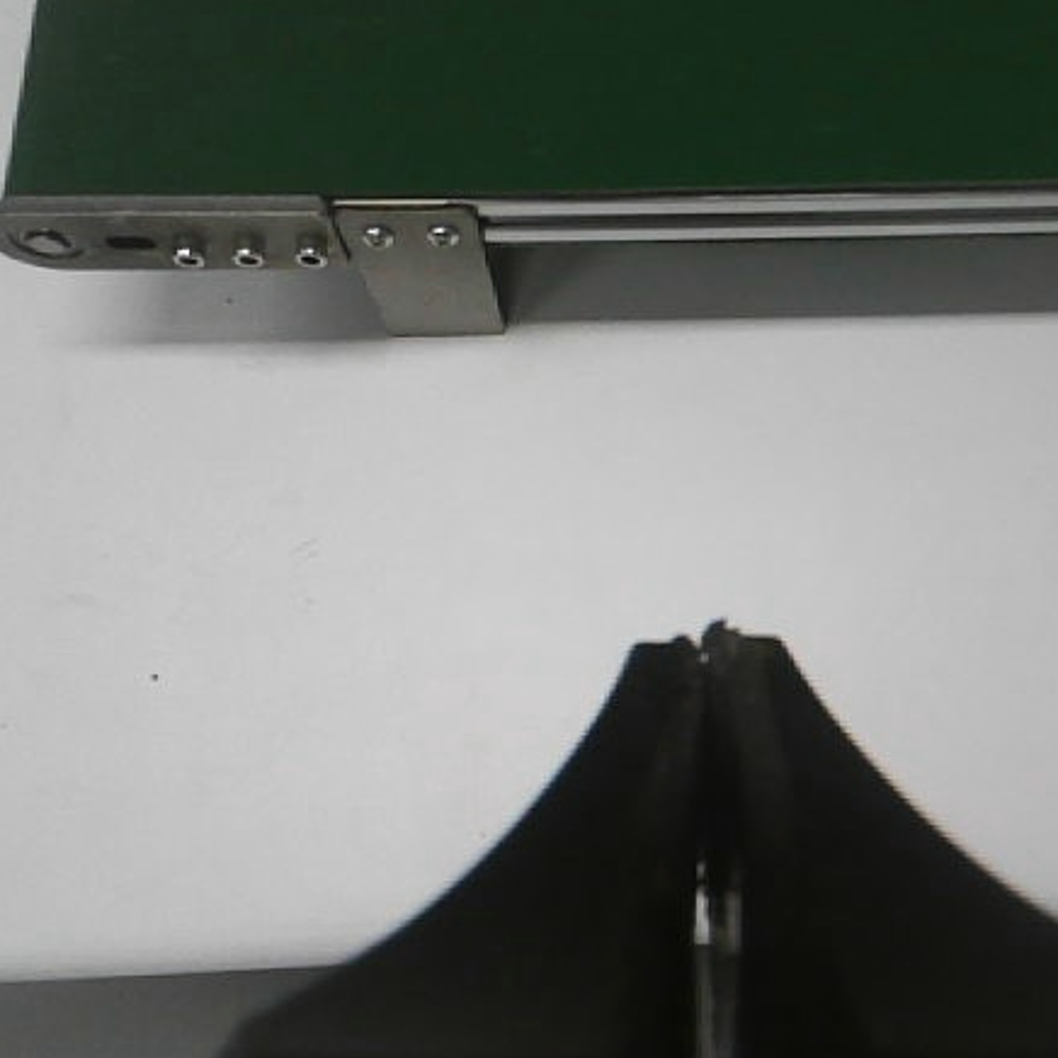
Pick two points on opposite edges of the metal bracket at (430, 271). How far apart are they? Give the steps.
Real size ≈ 3.4 cm
Endpoints: (359, 273), (490, 270)
Apparent size = √((490 - 359)² + (273 - 270)²) = 131 px
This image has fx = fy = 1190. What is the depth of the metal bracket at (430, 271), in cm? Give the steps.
Depth = focal length × real size / apparent size = 1190 × 3.4 / 131 = 30.9 cm
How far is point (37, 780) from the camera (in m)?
0.30
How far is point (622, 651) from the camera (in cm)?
31.9
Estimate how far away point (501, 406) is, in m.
0.34
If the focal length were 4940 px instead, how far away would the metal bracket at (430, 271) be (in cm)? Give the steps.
Depth = focal length × real size / apparent size = 4940 × 3.4 / 131 = 128.2 cm
